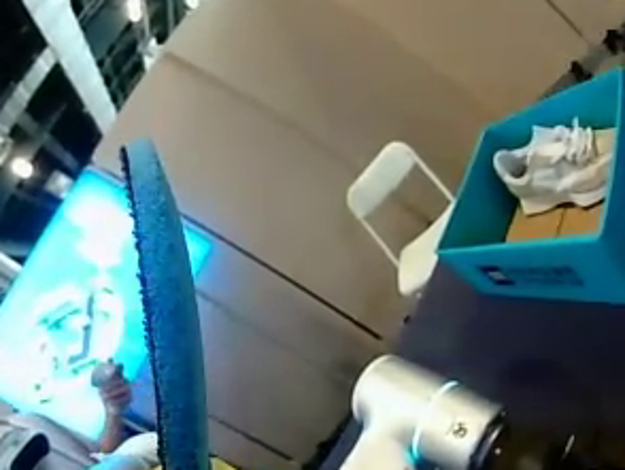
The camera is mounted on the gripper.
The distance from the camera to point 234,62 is 2.06 metres.
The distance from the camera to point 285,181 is 2.12 metres.
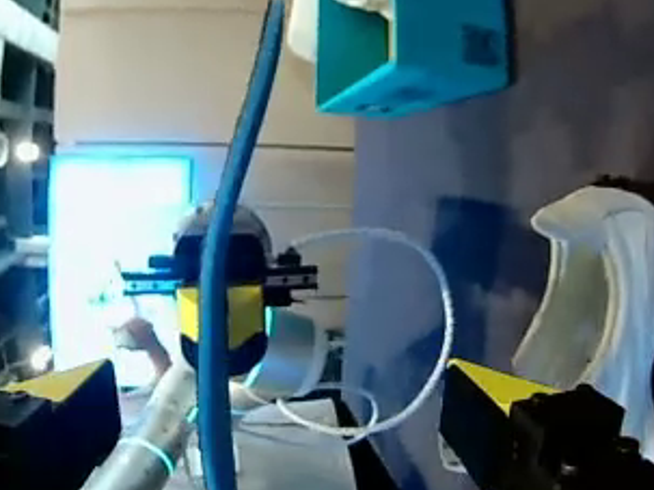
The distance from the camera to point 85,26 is 1.74 metres.
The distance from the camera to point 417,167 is 0.70 metres.
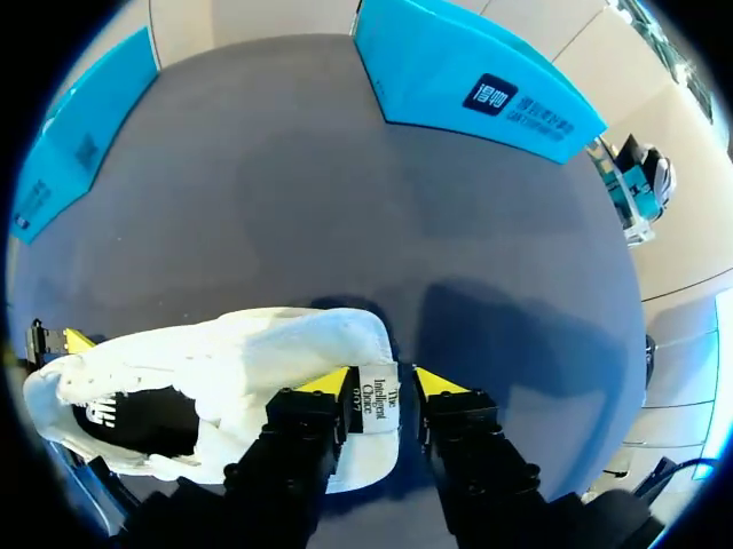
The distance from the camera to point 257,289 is 0.15 metres.
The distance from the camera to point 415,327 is 0.18 metres.
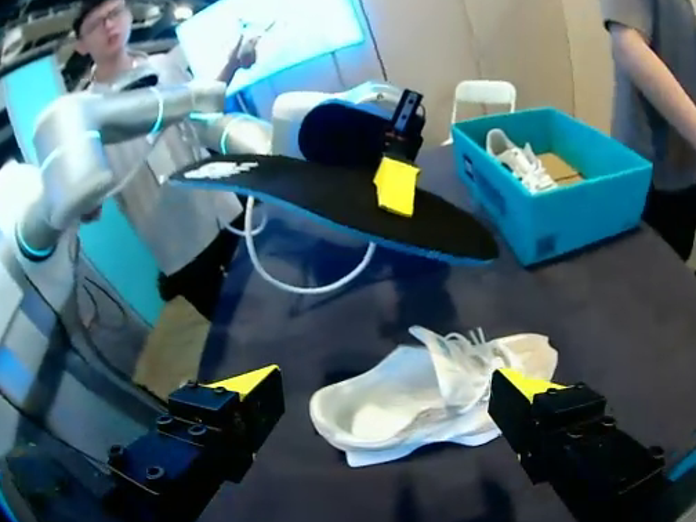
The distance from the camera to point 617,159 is 0.36 metres.
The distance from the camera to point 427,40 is 1.40 metres.
